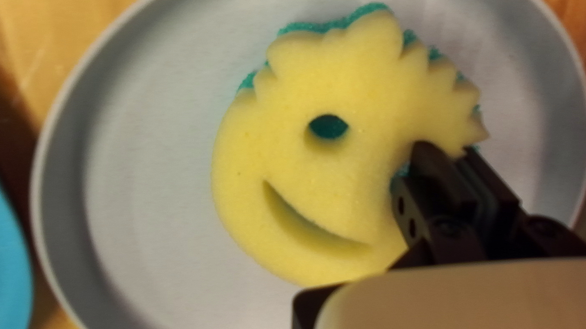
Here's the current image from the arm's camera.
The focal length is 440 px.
Let me know the depth of pixel (306, 242). (Unit: inches) Leave out the unit.
6.5
Measure the straight-line distance from pixel (309, 202) to pixel (410, 286). (Unit: inches) Leave out the unit.
3.2
How far is pixel (580, 265) from where the picture was taken? (Unit: inches) Leave out the unit.
3.2
Pixel (251, 159) is it farther from camera than pixel (410, 286)? Answer yes or no.
yes
Depth estimate for pixel (309, 202), please. (Unit: inches) Leave out the unit.
6.1
Find the distance between pixel (383, 251) and the camera. (Unit: inches) Leave out the unit.
6.5
Tell me the distance between the camera and pixel (163, 258). (Unit: inches) Leave out the unit.
8.4
